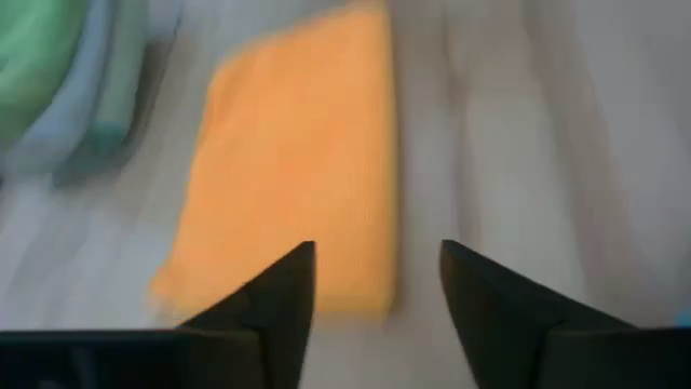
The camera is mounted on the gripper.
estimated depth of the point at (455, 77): 211 millimeters
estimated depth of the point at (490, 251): 160 millimeters
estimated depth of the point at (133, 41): 349 millimeters
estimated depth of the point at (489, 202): 170 millimeters
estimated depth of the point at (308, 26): 256 millimeters
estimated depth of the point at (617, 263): 139 millimeters
